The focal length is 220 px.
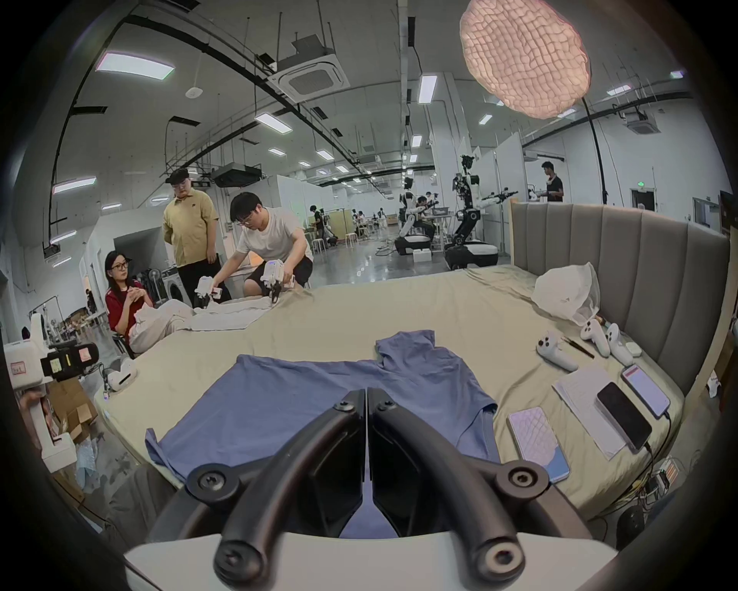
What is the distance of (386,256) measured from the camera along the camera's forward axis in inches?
175.49

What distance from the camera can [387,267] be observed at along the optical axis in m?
3.614

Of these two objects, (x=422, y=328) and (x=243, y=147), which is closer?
(x=422, y=328)

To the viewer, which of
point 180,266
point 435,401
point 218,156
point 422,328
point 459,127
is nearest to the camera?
point 435,401

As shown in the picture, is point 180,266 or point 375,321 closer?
point 375,321

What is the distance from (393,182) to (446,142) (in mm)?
2260

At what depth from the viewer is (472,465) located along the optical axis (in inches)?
1.88

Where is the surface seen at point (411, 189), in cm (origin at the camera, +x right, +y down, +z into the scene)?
(83.8, -214.1, 401.3)

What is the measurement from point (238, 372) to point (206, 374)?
148 mm

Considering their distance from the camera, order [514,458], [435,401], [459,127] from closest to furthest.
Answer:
[514,458], [435,401], [459,127]

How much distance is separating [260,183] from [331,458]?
818.9 cm

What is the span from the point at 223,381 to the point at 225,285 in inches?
70.23

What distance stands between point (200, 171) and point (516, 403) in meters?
8.582

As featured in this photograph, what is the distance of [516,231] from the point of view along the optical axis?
3.142 feet

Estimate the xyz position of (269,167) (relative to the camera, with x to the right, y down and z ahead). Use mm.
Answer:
(-3511, -4518, 6293)

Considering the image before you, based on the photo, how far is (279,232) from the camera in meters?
1.407

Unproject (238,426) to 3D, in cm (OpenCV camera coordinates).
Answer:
(-27.2, 27.0, 34.8)

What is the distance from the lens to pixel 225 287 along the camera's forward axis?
1.888 metres

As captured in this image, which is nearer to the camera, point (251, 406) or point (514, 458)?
point (514, 458)

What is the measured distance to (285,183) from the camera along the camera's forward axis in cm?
634.8

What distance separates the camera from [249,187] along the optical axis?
20.788ft

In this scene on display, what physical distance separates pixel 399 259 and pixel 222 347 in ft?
11.727

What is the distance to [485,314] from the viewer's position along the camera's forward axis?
636 mm
